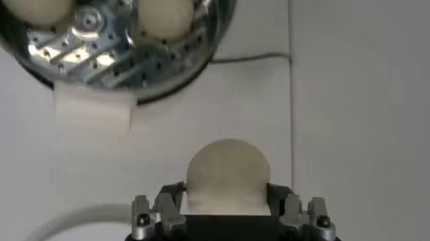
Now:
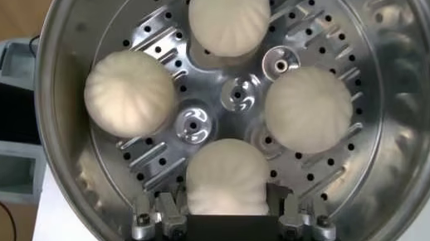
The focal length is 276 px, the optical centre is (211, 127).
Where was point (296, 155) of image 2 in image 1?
[163, 42]
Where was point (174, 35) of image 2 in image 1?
out of view
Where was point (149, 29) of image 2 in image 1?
out of view
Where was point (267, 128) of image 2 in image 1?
[142, 25]
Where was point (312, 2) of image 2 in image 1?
out of view
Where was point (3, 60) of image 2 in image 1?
out of view
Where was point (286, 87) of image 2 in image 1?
out of view
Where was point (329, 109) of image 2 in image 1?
out of view
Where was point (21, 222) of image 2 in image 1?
out of view
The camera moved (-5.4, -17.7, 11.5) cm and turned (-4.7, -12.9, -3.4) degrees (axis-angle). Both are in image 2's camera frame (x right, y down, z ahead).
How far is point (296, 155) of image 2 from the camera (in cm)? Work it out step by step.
In image 1: (163, 42)
Lens distortion: small
Without the rotation = (163, 42) rotated by (4.7, 12.9, 3.4) degrees = (231, 17)
Parallax in y = 17 - 155 = -138 px
Pixels from centre = 17 - 127 = -110 px
Depth = (focal length * move down - pixels from centre * move ahead) / parallax = (276 * (-17.7) - (-110) * 11.5) / (-138) = (-4885.2 - (-1265)) / (-138) = -3620.2 / (-138) = 26.2 cm
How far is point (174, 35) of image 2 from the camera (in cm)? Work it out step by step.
In image 1: out of view, so can't triangulate
Estimated depth: about 26.3 cm
